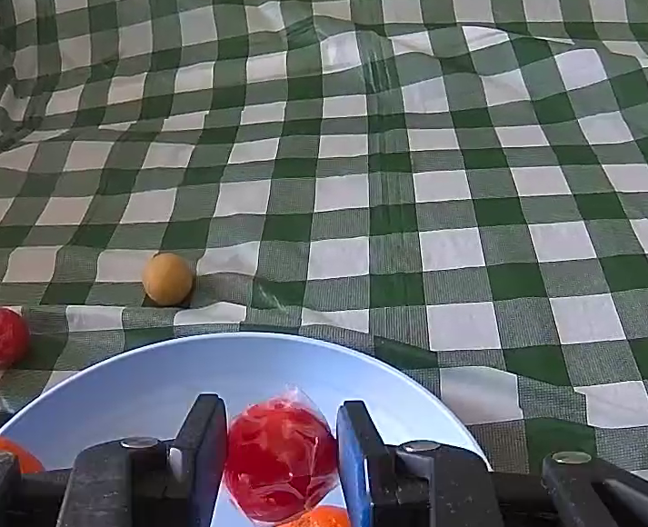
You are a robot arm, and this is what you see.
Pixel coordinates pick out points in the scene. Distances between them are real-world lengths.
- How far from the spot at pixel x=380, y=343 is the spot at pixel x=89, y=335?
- 14.3cm
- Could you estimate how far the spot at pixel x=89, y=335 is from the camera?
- 32.4cm
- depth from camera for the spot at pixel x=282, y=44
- 53.8cm
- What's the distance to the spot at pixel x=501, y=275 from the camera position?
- 33.5cm
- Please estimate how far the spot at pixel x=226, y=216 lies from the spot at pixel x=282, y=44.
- 20.4cm
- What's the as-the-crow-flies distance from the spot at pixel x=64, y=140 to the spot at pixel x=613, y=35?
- 45.1cm
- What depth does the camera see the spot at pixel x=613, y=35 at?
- 51.6cm
